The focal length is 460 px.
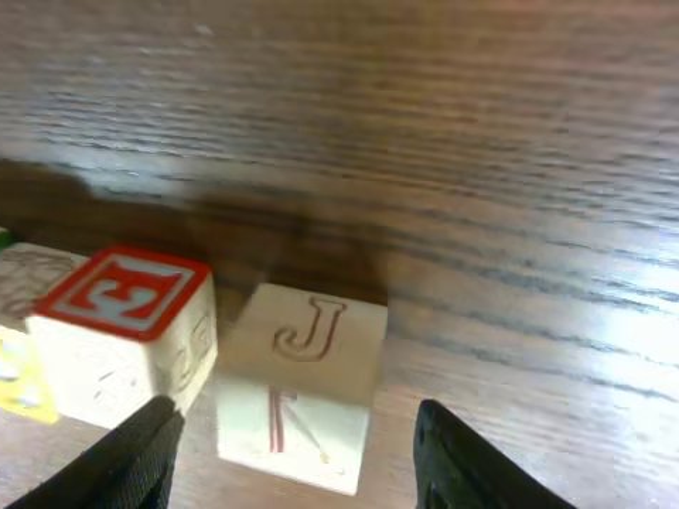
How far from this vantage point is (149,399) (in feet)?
0.301

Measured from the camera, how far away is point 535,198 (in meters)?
0.089

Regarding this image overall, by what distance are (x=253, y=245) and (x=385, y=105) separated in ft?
0.143

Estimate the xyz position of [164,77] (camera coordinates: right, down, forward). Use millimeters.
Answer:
(-36, -37, 91)

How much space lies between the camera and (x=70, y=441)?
171mm

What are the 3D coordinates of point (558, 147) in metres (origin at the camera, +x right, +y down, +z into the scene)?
(0.038, -0.019, 0.084)

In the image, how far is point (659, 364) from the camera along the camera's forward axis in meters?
0.102

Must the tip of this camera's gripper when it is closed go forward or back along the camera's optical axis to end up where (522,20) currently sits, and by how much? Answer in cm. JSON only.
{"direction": "back", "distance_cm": 1.9}

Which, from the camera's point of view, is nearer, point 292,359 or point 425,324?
point 292,359

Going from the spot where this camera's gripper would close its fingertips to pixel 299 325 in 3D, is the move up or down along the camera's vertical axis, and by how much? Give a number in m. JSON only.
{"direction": "up", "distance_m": 0.020}

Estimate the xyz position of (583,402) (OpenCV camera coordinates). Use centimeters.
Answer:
(5.5, 3.4, 11.0)

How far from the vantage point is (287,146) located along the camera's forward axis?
3.68 inches

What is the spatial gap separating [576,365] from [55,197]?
0.431ft

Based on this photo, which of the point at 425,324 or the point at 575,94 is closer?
the point at 575,94

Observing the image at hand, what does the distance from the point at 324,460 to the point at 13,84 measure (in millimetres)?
108

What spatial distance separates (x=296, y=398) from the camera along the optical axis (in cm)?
8.4

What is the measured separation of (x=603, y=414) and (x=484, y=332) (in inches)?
1.35

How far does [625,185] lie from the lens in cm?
8.5

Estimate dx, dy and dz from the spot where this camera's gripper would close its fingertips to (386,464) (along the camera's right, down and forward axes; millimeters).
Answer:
(23, 27, 42)

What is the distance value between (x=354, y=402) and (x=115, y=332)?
0.047 metres

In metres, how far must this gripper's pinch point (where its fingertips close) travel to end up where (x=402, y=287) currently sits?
0.037

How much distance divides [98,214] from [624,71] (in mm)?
114

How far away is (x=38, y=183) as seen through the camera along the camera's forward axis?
0.363ft

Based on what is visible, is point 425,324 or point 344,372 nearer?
point 344,372

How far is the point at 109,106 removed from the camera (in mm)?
96
